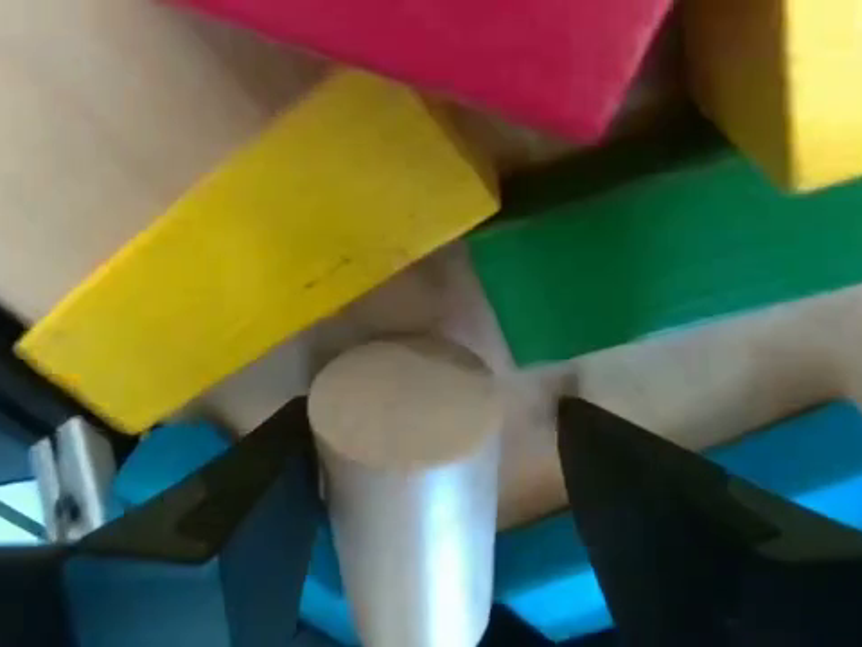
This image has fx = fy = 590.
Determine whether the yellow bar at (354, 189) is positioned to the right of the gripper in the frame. No
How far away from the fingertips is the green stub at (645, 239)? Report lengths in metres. 0.050
